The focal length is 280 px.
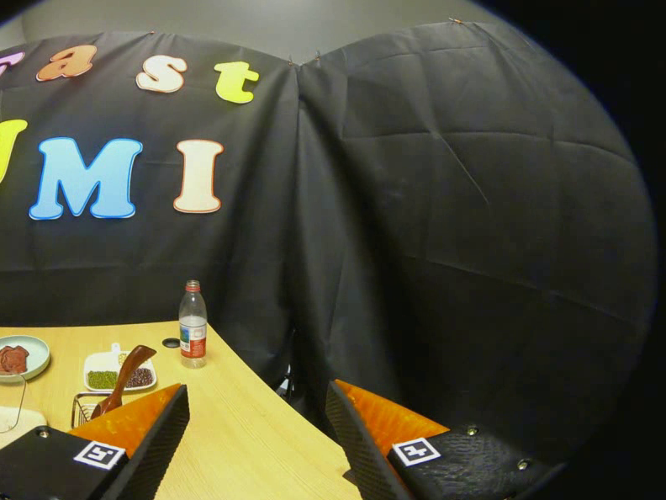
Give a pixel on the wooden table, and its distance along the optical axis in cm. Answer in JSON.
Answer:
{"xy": [237, 454], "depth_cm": 27.2}

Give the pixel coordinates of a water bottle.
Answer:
(192, 323)

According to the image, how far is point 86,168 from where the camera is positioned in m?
0.524

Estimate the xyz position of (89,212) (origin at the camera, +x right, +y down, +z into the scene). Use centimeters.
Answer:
(-69.9, -15.4, 54.8)

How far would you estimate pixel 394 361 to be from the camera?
765 mm

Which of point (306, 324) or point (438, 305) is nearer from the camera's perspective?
point (438, 305)

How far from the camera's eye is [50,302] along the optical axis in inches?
17.62

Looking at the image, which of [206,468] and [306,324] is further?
[306,324]

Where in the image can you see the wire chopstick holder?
(82, 409)

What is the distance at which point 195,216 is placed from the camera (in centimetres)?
81.2

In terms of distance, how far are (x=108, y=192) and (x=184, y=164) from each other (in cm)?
27.9

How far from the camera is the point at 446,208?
696mm

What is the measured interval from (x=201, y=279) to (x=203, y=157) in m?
0.488

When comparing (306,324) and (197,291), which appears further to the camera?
(306,324)

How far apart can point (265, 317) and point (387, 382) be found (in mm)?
495

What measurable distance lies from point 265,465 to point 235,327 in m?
0.698

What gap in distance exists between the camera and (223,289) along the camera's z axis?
89.8 cm

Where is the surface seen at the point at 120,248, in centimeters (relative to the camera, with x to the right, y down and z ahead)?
(-63.2, -1.9, 62.8)

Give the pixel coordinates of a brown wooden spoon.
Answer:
(124, 374)

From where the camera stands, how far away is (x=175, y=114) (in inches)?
28.48

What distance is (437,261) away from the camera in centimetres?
70.4
